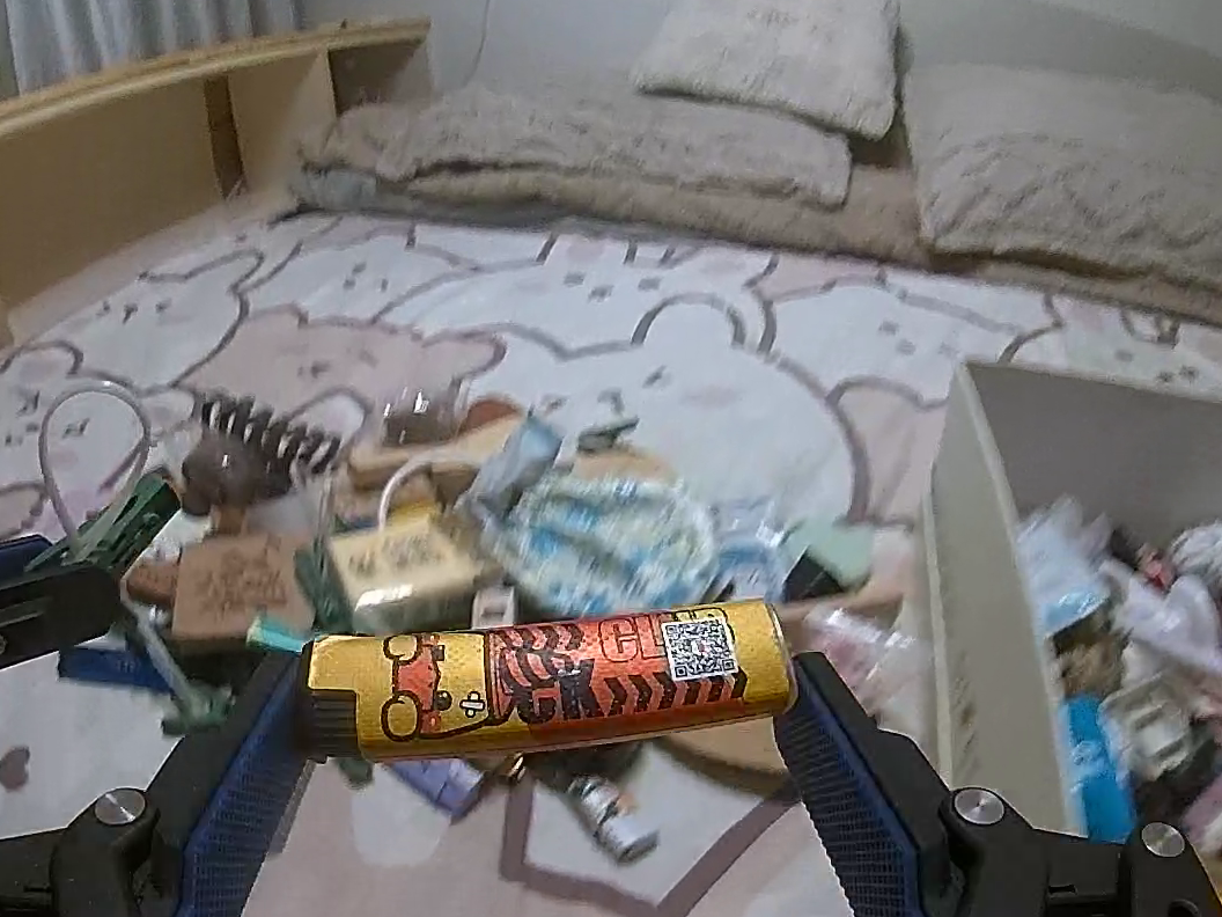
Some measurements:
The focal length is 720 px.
For the gold-and-red lighter @ column 543, row 680, the width is 0.8 inches.
Checking the white container @ column 971, row 604 against the pillows @ column 1110, row 188, the farther from the camera turns out to be the pillows.
The distance of the pillows @ column 1110, row 188 from the white container @ column 971, row 604 is about 31.9 inches.
In camera coordinates, the gold-and-red lighter @ column 543, row 680 has a depth of 4.0 inches.
